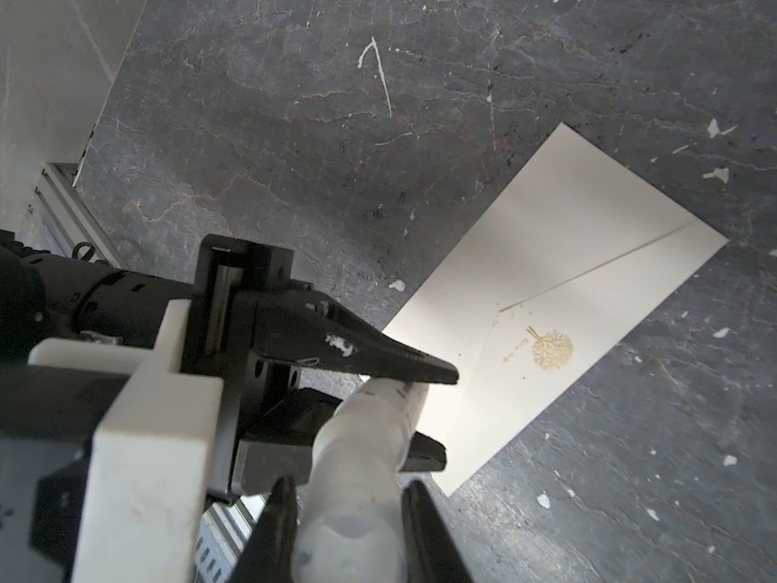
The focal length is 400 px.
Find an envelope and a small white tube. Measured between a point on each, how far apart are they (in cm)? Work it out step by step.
Envelope: pixel (580, 247), depth ≈ 25.0 cm
Small white tube: pixel (349, 558), depth ≈ 7.5 cm
Gap in the image plane ≈ 15.5 cm
Depth gap = 25.0 - 7.5 = 17.5 cm
Total distance = √(gap in the image plane² + depth gap²) = √(15.5² + 17.5²) = 23.4 cm
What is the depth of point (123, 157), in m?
0.509
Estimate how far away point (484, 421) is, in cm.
26.9
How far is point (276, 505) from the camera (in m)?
0.081
